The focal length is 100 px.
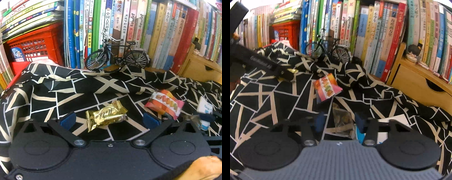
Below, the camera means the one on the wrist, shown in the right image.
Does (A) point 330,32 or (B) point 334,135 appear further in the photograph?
(A) point 330,32

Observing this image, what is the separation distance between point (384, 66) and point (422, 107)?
0.534ft

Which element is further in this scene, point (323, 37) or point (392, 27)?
point (323, 37)

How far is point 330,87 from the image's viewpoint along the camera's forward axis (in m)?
0.19

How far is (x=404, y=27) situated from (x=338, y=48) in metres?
0.20

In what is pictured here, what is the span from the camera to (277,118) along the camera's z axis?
157 millimetres

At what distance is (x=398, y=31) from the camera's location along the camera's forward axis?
18.7 centimetres

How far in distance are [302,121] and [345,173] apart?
6.0 centimetres

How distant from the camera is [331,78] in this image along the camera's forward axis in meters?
0.20

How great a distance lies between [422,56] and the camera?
214mm

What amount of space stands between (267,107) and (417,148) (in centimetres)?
23.0

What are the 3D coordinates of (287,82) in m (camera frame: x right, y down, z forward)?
(-0.130, -0.014, 0.234)

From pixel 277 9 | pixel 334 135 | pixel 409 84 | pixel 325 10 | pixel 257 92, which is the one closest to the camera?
pixel 334 135

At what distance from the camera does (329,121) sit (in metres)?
0.17

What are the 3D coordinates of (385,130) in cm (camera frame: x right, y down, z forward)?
(3.8, 3.5, 7.5)

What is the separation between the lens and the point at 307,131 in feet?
0.22

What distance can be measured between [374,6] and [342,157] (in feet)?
1.07

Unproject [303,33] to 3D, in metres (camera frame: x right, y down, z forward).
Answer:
(-0.138, -0.210, 0.337)

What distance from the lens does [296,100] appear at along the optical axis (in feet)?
0.64

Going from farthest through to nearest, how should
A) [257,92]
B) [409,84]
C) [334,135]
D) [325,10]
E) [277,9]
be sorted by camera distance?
[277,9]
[325,10]
[409,84]
[257,92]
[334,135]

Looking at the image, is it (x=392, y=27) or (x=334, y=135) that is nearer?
(x=334, y=135)

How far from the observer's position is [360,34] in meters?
0.29

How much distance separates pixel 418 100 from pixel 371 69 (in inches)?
6.90
